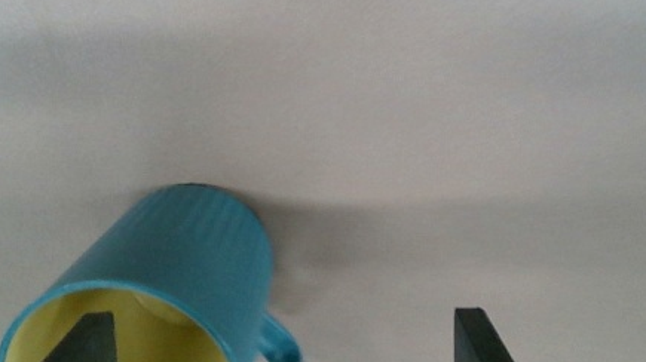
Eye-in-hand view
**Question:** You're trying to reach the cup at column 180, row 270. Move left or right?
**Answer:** left

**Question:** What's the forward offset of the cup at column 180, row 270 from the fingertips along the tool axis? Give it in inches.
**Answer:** around 1.2 in

